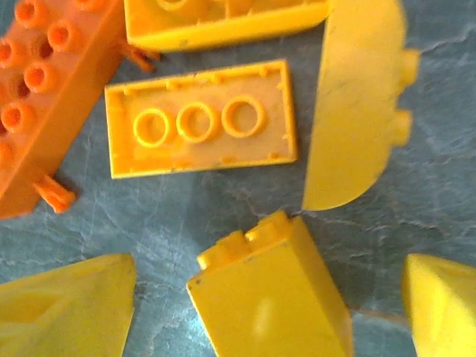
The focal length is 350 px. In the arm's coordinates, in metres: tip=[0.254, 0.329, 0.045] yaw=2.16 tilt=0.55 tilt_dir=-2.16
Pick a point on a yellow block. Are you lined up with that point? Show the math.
Yellow block: at (273, 294)
Spot straight below the gripper: (269, 270)
Error right in the image ≈ 0.002 m
Error up in the image ≈ -0.005 m
Image right, in the arm's axes = (cos(yaw), sin(yaw)) = (cos(2.16), sin(2.16)) = (-0.556, 0.831)
Image up, in the arm's axes = (-sin(yaw), cos(yaw)) = (-0.831, -0.556)
Move = error right × image right + error up × image up = 0.002 × (-0.556, 0.831) + (-0.005) × (-0.831, -0.556) = (0.003, 0.004) m
Target = tip + move = (0.254, 0.329) + (0.003, 0.004) = (0.257, 0.333) m
Length of the move = √(0.003² + 0.004²) = 0.005 m
Lined up (within 0.02 m)? 0.005 < 0.02, so yes
